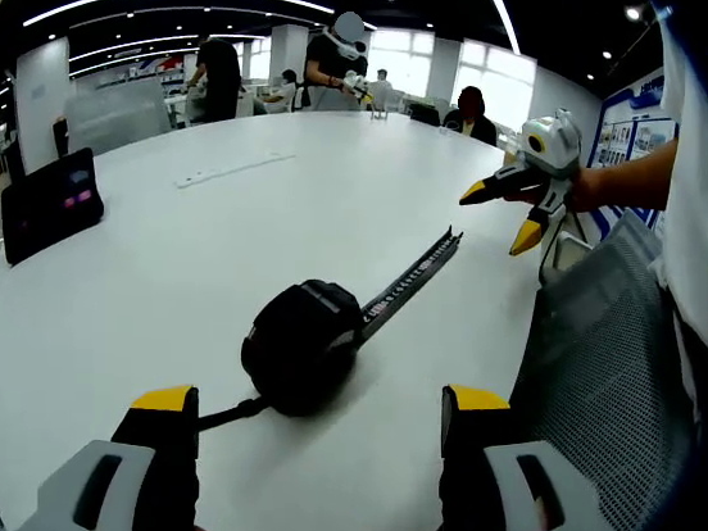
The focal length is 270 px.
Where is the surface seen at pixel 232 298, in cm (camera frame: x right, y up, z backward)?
(-12.0, -3.3, -25.0)

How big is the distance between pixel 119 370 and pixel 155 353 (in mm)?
41

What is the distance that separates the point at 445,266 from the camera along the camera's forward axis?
35.1cm

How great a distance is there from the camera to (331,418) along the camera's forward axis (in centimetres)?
17.7

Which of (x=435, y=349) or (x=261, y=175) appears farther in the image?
(x=261, y=175)

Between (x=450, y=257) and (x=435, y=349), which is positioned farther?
(x=450, y=257)

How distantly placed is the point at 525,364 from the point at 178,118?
10.748 feet

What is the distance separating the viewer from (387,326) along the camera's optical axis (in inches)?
10.12

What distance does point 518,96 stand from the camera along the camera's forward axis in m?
3.716

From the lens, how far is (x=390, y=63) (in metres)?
4.682

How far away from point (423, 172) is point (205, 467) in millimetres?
715

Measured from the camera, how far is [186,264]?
27.2 centimetres

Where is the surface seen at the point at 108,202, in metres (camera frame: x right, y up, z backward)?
(-0.473, 0.125, -0.355)

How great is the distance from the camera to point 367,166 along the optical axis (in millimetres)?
623

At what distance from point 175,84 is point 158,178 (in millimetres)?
6354

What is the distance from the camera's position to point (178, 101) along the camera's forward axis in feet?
6.801

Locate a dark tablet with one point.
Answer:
(49,200)
